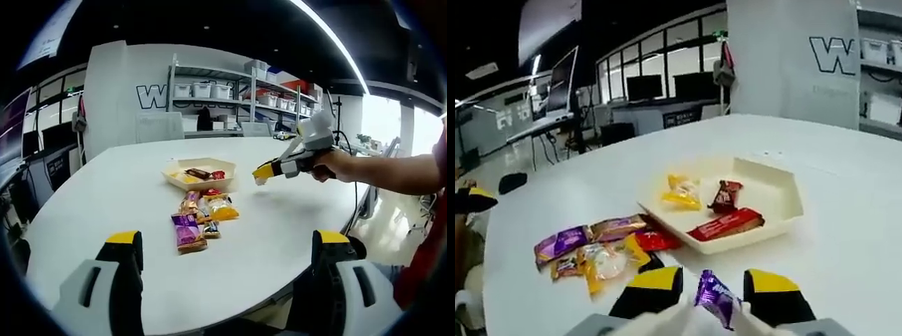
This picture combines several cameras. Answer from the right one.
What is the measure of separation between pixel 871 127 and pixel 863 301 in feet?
7.22

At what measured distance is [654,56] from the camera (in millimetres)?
4229

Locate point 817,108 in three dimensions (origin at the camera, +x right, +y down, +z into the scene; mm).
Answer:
(726, -326, 914)

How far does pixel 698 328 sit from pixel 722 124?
798mm

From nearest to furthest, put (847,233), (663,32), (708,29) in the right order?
(847,233) < (708,29) < (663,32)

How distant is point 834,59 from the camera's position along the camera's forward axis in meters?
1.69

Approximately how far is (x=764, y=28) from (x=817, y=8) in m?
0.78

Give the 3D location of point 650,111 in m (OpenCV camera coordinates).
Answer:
(-0.325, -0.637, 2.305)

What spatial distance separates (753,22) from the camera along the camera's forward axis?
2.08 meters

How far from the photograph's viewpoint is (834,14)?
56.64 inches

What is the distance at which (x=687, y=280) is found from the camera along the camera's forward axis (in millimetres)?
174

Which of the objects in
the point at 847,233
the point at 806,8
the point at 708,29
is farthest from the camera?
the point at 708,29

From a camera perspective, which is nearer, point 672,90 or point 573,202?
point 573,202

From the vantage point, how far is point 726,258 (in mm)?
194

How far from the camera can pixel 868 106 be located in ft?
4.24

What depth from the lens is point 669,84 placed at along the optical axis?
4213 millimetres

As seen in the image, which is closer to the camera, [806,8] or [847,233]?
[847,233]

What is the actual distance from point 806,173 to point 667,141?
43.2 centimetres

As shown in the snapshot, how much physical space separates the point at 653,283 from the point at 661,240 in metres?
0.13

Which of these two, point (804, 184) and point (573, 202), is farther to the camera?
point (573, 202)

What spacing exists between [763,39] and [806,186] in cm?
256.8

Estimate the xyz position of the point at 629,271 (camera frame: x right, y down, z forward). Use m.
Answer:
(-0.049, 0.097, 0.179)

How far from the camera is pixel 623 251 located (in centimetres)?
19.5
